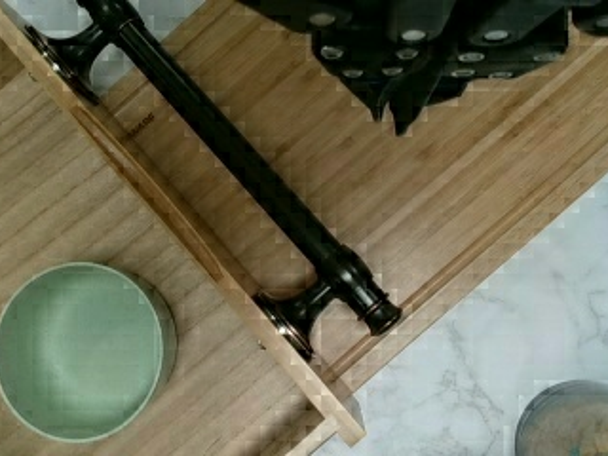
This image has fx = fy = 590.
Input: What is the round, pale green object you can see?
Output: A bowl
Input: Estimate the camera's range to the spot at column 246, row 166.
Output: approx. 368 mm
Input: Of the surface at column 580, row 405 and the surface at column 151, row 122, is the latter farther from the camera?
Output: yes
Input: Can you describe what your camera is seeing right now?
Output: A black bar with flared mounts is attached to a wooden tray or box, with a green bowl to the left, a marble-patterned surface below and part of a black gripper at the top.
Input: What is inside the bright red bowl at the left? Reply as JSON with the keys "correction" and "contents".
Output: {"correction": "the bowl at the left is pale green, not bright red", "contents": "nothing, it looks empty"}
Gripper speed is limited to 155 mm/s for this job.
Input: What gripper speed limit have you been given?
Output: 155 mm/s
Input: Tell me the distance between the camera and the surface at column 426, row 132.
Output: approx. 438 mm
